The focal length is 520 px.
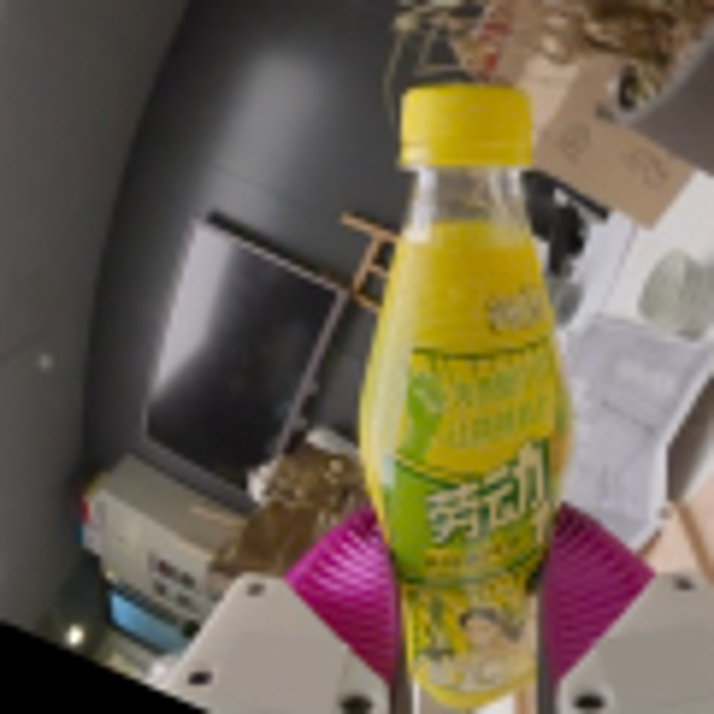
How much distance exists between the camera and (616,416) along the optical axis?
0.534 metres

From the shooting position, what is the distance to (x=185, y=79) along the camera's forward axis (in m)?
2.348

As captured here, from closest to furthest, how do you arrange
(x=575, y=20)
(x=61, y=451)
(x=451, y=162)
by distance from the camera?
(x=451, y=162) < (x=575, y=20) < (x=61, y=451)

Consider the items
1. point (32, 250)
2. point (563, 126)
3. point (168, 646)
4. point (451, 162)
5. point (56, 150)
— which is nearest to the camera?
point (451, 162)

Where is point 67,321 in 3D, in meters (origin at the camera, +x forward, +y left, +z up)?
(2.772, 1.791, 0.160)

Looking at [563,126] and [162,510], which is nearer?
[563,126]

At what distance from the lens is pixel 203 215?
260.6 cm

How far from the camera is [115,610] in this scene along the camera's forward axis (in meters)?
4.801

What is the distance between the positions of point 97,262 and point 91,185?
0.576 m

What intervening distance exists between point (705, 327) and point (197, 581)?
367.9 centimetres

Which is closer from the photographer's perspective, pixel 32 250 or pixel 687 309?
pixel 687 309

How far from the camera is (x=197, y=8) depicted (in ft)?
7.164

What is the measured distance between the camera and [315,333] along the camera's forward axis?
265.9 cm

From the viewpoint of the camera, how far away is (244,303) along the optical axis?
8.763ft

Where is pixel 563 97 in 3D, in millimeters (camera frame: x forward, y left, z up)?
(562, -254, 333)

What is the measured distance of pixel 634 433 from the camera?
48.7 cm

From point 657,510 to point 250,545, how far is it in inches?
24.43

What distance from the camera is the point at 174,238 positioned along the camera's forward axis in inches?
106.24

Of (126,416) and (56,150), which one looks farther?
(126,416)

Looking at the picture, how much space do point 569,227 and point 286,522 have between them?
50.78 inches

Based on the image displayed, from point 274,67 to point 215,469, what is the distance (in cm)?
233.3

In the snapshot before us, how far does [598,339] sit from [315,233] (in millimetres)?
2041

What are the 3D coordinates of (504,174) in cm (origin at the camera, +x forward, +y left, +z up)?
(10.0, -3.0, 3.8)
